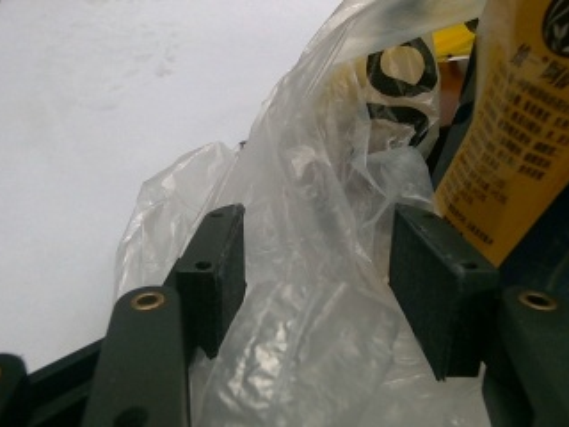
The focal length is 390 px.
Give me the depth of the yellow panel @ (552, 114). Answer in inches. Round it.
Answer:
Around 3in.
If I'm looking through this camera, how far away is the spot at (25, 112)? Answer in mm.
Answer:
That's 231mm.
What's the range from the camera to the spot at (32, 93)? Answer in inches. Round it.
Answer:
I'd say 10in.
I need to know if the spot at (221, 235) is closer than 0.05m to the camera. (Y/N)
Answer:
N.
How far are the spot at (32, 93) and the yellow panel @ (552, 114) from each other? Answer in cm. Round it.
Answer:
The distance is about 28cm.
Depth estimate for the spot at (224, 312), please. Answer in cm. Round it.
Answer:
The camera is 8cm from the spot at (224, 312).
